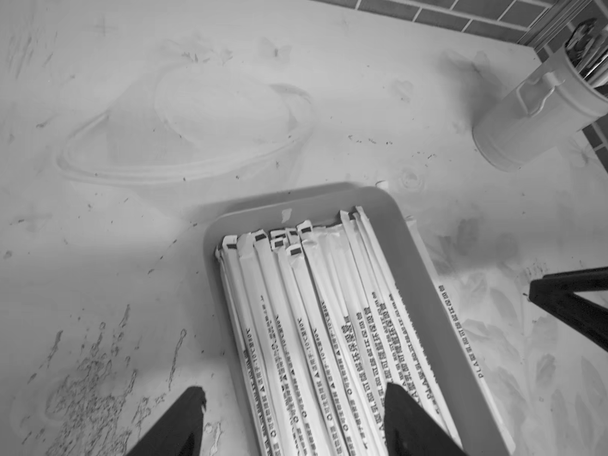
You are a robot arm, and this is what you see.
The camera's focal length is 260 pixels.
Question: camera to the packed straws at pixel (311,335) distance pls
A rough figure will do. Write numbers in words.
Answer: Eight inches.

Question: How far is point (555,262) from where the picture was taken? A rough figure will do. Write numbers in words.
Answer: Fourteen inches.

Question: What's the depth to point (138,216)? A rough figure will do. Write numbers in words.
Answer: Nine inches.

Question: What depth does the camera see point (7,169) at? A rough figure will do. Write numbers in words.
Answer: Eight inches.

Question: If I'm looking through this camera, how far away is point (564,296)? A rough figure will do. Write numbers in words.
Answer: Six inches.

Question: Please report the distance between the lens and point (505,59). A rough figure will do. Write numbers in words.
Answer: Twenty-one inches.

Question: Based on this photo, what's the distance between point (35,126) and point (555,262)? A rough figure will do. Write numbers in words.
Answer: Twenty-four inches.

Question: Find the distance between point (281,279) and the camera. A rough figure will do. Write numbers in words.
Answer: Nine inches.

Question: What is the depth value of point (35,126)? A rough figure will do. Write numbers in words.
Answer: Nine inches.

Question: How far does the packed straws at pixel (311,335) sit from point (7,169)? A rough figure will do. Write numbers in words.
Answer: Eleven inches.

